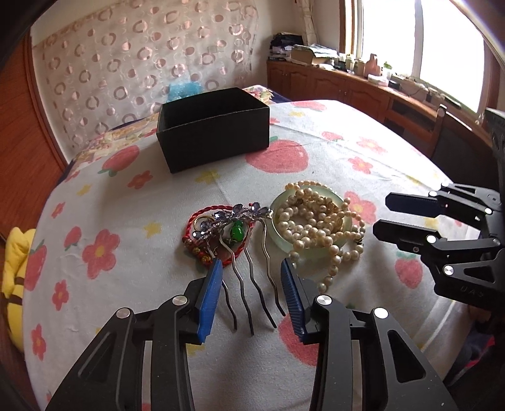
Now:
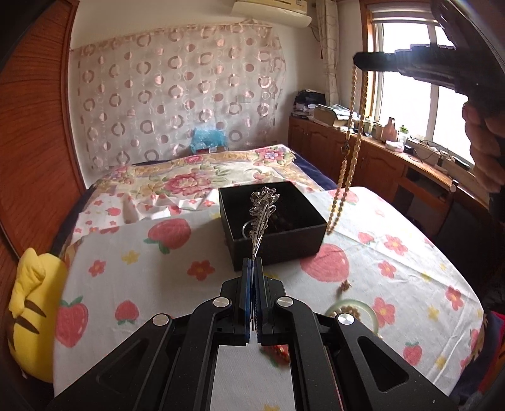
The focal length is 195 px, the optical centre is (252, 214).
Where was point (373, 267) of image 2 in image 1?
[341, 161]
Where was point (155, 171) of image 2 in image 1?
[131, 130]
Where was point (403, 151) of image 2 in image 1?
[388, 85]
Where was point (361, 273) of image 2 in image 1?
[325, 166]
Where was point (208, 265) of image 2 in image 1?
[148, 174]
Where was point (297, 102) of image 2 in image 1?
[273, 46]
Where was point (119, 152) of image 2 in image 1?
[97, 124]
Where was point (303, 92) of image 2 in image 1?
[278, 35]
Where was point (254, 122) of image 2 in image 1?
[230, 70]
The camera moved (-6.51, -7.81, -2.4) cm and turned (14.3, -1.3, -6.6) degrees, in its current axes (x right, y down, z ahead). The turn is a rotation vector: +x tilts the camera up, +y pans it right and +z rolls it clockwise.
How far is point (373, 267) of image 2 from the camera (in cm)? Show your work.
Same point in image 1: (341, 161)
Lens distortion: too large to triangulate
Estimated depth ≈ 24.8 cm
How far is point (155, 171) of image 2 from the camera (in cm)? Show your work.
Same point in image 1: (131, 130)
Lens distortion: too large to triangulate
Estimated depth ≈ 116.9 cm
